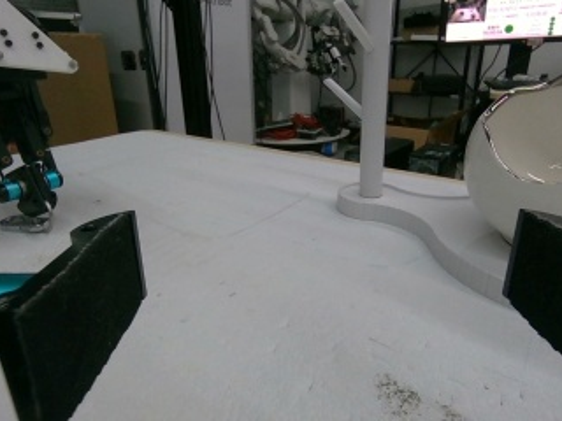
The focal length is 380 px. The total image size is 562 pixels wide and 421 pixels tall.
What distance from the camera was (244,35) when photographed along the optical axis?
251.2cm

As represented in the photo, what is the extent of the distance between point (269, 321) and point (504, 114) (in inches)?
8.19

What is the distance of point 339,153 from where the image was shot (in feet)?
9.541

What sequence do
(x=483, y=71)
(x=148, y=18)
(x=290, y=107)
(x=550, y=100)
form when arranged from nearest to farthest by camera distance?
1. (x=550, y=100)
2. (x=148, y=18)
3. (x=483, y=71)
4. (x=290, y=107)

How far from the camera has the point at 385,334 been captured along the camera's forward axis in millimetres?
191

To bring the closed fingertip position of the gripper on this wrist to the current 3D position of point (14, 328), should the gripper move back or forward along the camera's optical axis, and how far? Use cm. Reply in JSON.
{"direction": "back", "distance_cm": 6.1}

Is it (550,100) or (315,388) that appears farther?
(550,100)

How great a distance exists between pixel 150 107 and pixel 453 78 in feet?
6.709

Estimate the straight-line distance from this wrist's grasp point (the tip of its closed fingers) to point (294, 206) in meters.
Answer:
0.240

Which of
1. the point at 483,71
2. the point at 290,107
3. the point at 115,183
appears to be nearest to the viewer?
the point at 115,183

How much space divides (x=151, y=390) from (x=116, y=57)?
96.98 inches

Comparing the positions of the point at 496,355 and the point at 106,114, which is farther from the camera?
the point at 106,114

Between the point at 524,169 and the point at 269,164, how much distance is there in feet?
0.951

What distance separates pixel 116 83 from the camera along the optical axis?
2315mm

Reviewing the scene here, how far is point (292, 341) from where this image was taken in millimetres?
189

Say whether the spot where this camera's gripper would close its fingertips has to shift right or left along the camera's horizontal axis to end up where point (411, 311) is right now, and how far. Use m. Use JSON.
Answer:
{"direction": "right", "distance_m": 0.062}

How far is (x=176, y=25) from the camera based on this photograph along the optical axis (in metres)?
1.351

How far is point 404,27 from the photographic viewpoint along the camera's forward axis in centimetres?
278.0

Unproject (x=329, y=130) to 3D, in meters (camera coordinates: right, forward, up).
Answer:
(0.393, 3.111, 0.651)

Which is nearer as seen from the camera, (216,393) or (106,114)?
(216,393)

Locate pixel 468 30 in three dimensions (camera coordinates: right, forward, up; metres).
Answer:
(0.723, 1.462, 0.696)

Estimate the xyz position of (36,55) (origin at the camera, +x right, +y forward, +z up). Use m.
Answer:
(-0.175, 0.271, 0.111)

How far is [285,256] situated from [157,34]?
5.593ft

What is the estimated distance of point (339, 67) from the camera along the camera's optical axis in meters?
3.020

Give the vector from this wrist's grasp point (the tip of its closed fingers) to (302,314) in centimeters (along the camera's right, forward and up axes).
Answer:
(0.3, 9.5, -5.0)

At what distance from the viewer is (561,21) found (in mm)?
1311

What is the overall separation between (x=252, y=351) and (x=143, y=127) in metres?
2.384
